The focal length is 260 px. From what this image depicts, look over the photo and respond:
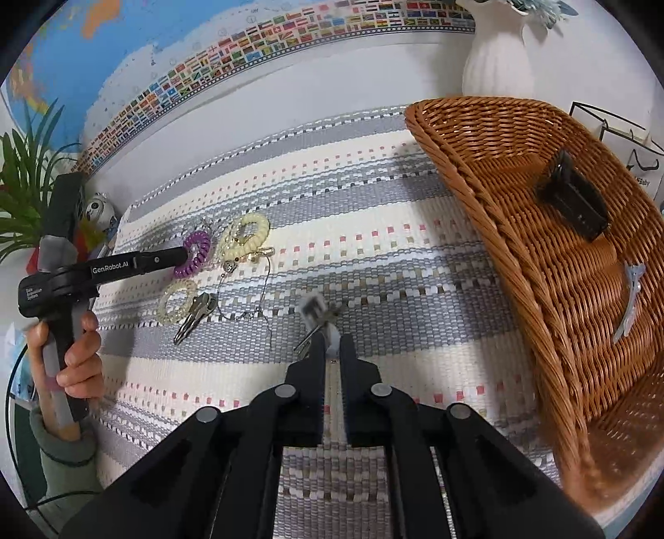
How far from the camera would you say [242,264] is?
217 millimetres

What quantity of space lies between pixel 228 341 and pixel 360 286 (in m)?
0.11

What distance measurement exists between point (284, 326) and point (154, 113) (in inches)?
15.29

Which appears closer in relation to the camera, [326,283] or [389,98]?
[326,283]

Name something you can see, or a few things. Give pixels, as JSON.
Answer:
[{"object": "pale blue-grey clip", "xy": [635, 288]}, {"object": "blue world map", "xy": [54, 54]}]

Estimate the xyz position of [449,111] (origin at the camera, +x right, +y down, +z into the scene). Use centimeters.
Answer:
(10.1, -14.1, 16.8)

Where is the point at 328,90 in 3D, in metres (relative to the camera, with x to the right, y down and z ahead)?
(-0.004, -0.247, 0.274)

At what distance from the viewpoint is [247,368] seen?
0.535 ft

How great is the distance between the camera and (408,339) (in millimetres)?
144

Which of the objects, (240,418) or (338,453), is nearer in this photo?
(240,418)

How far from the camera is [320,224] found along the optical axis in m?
0.22

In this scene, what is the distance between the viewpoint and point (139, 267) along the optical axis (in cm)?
16.3

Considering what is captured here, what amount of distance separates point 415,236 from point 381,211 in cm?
4.0

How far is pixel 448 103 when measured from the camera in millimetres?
163

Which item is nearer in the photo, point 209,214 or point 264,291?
point 264,291

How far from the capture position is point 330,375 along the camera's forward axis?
0.480 ft

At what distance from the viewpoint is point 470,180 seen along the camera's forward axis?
4.35 inches

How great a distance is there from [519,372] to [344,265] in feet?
0.46
